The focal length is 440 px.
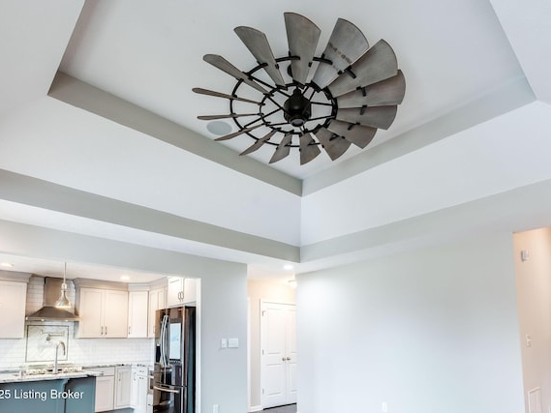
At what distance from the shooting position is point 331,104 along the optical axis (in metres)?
3.07

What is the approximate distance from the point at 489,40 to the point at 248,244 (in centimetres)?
360

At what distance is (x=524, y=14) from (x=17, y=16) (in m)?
2.39

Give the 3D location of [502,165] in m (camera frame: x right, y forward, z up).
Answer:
(2.01, 3.84, 0.36)

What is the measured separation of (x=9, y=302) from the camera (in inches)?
274

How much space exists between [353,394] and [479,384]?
1819 mm

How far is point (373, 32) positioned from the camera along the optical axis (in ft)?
9.31

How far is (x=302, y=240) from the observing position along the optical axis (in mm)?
6122

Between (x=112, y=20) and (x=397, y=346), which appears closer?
(x=112, y=20)

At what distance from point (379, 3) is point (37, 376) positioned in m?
5.04

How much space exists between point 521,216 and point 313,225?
247cm

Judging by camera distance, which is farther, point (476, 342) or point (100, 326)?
point (100, 326)

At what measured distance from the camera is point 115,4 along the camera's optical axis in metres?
2.63

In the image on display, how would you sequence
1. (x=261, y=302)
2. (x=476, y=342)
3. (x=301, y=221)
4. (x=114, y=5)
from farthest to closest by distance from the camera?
(x=261, y=302) → (x=301, y=221) → (x=476, y=342) → (x=114, y=5)

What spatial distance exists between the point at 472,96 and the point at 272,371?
635cm

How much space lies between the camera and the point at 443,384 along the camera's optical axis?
5.00m

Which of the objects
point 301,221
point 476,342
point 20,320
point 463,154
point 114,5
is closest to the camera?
point 114,5

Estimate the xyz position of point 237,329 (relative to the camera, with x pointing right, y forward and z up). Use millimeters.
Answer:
(-515, 5985, -1682)

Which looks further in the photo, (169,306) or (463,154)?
(169,306)

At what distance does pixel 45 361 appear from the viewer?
23.9 ft

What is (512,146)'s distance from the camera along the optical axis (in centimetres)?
363

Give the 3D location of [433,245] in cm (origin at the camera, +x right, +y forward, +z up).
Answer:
(191, 525, -47)

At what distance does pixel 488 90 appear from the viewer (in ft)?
11.2
